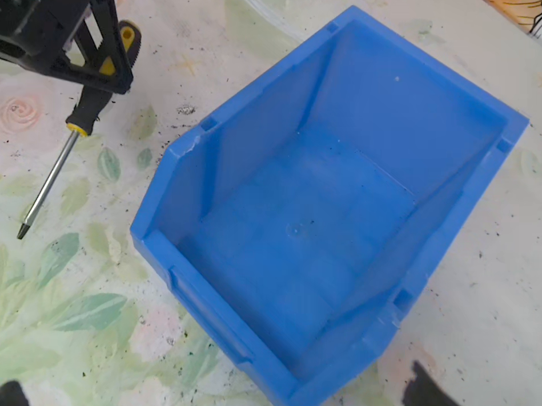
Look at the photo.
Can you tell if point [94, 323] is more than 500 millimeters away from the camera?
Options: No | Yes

No

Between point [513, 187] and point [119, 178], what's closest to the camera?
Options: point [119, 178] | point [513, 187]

point [119, 178]

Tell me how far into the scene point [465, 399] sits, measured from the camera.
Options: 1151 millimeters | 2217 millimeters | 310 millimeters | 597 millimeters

310 millimeters

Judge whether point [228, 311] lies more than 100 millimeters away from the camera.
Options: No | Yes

Yes

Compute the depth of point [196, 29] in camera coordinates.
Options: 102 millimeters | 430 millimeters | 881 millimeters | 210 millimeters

430 millimeters

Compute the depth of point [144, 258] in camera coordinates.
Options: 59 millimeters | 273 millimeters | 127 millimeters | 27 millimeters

273 millimeters

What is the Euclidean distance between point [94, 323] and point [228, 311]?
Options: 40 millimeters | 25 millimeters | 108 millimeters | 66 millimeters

108 millimeters

